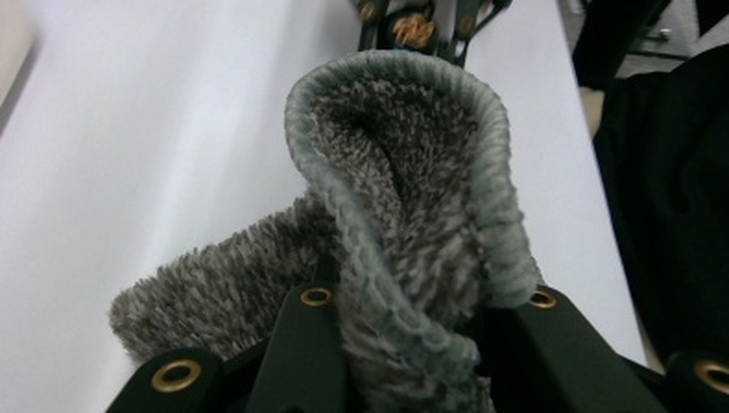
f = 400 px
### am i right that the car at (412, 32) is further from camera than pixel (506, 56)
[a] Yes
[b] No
b

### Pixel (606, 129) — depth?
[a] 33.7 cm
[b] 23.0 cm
a

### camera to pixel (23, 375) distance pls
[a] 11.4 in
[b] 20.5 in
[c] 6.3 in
c

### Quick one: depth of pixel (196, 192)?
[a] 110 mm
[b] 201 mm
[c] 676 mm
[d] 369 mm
b

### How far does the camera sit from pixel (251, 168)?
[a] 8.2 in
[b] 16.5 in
a

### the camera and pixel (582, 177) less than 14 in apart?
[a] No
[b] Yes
b

